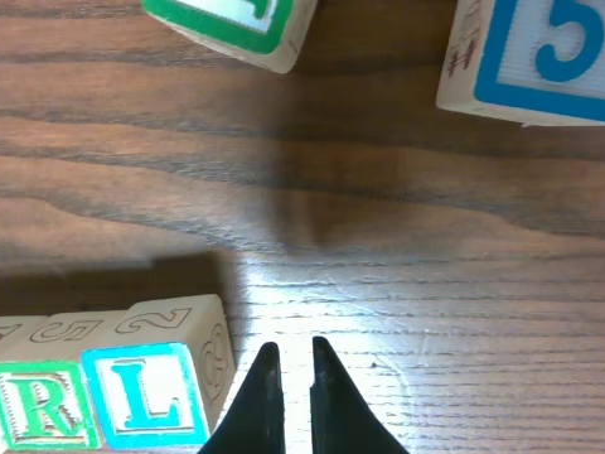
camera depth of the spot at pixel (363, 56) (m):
0.11
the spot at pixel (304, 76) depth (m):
0.11
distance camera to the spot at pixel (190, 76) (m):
0.11
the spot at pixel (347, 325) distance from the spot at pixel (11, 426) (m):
0.10
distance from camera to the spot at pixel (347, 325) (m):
0.13
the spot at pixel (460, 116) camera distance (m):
0.11
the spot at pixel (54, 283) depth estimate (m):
0.13
